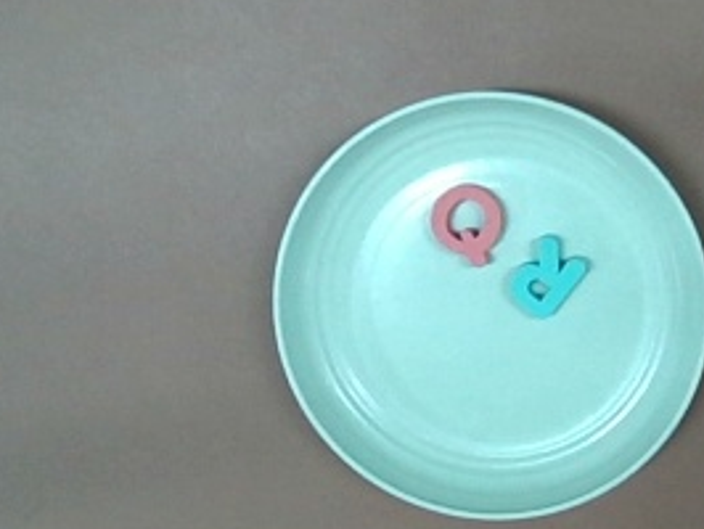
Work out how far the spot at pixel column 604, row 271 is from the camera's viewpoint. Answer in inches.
about 18.3 inches
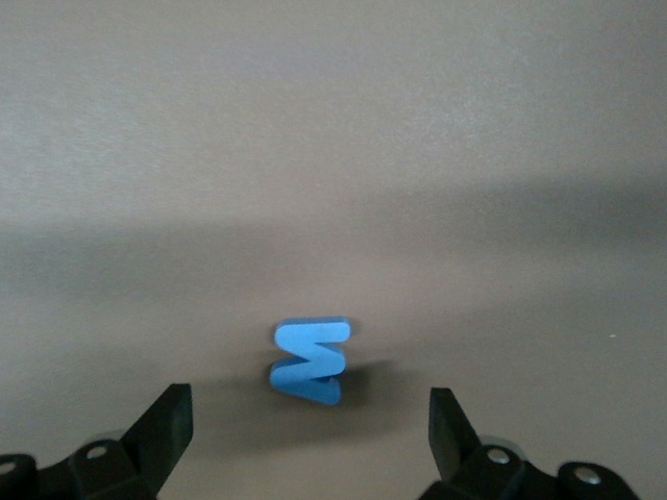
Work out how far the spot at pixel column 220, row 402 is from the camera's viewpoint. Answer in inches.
about 7.2 inches
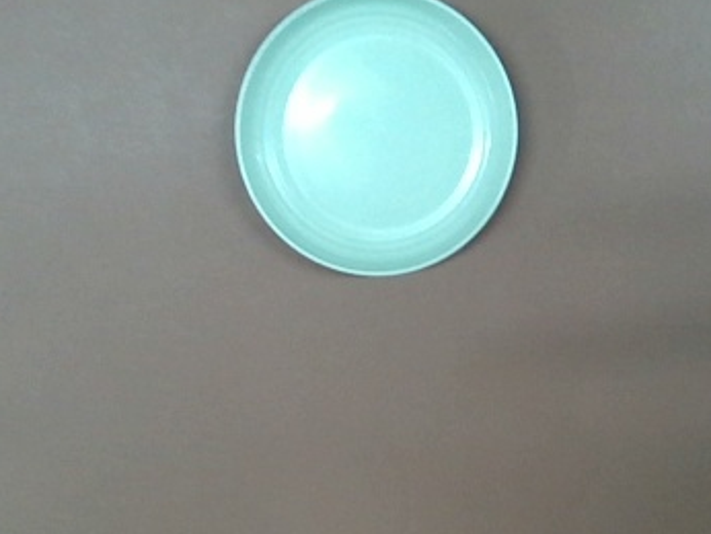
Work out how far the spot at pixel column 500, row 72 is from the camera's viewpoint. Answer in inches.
about 22.1 inches
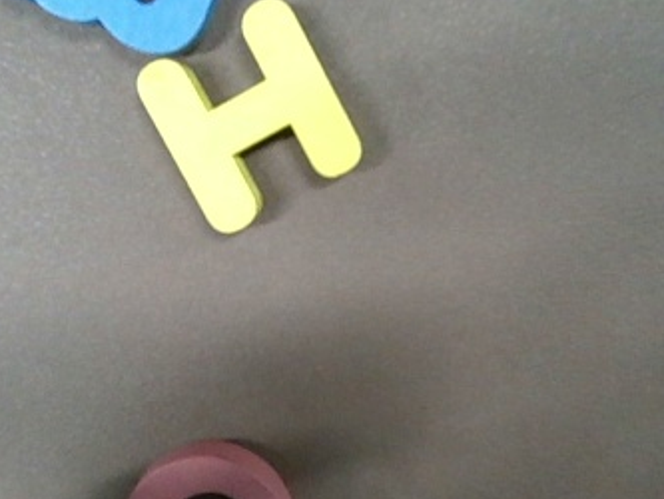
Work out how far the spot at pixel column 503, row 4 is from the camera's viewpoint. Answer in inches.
about 5.4 inches
